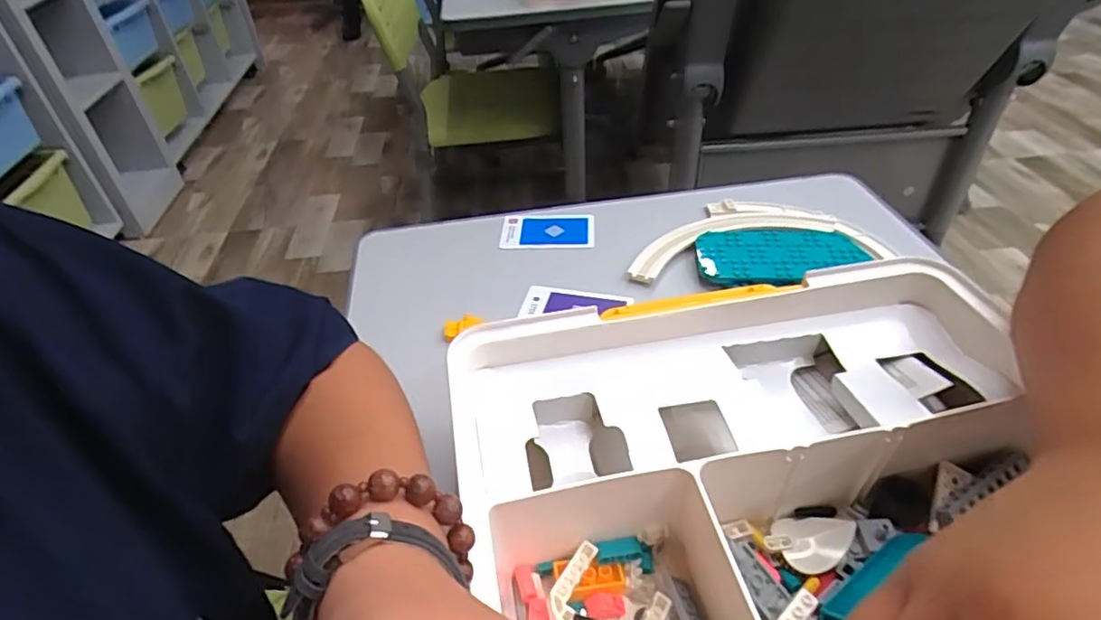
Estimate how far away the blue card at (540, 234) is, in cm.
55.0
